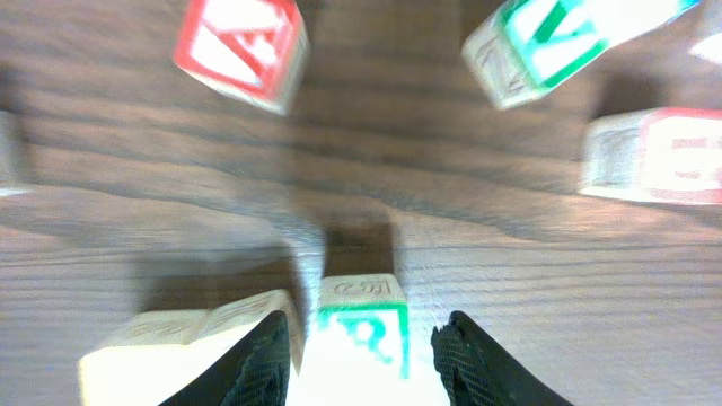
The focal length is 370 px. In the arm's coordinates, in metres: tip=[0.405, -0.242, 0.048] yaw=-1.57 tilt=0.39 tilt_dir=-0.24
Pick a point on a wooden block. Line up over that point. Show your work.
Wooden block: pixel (14, 170)
Going straight down, the gripper lands at: (353, 300)
Offset right in the picture: about -0.123 m
Offset up in the picture: about 0.041 m
Picture right, in the arm's axes = (cos(yaw), sin(yaw)) = (cos(-1.57), sin(-1.57)) = (0.001, -1.000)
Picture up, in the arm's axes = (-sin(yaw), cos(yaw)) = (1.000, 0.001)
Move = offset right * picture right + offset up * picture up = -0.123 * (0.001, -1.000) + 0.041 * (1.000, 0.001) = (0.041, 0.123) m
New position = tip + move = (0.405, -0.242) + (0.041, 0.123) = (0.446, -0.119) m
Distance to move = sqrt(0.041^2 + 0.123^2) = 0.130 m
Already lined up (within 0.02 m)? 0.130 >= 0.02, so no
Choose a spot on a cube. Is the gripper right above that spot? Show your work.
Cube: pixel (543, 37)
Going straight down, the gripper lands at: (353, 300)
Offset right in the picture: about 0.058 m
Offset up in the picture: about 0.085 m
Picture right, in the arm's axes = (cos(yaw), sin(yaw)) = (cos(-1.57), sin(-1.57)) = (0.001, -1.000)
Picture up, in the arm's axes = (-sin(yaw), cos(yaw)) = (1.000, 0.001)
Move = offset right * picture right + offset up * picture up = 0.058 * (0.001, -1.000) + 0.085 * (1.000, 0.001) = (0.085, -0.058) m
New position = tip + move = (0.405, -0.242) + (0.085, -0.058) = (0.490, -0.300) m
Distance to move = sqrt(0.085^2 + (-0.058)^2) = 0.103 m
Lined up (within 0.02 m)? 0.103 >= 0.02, so no
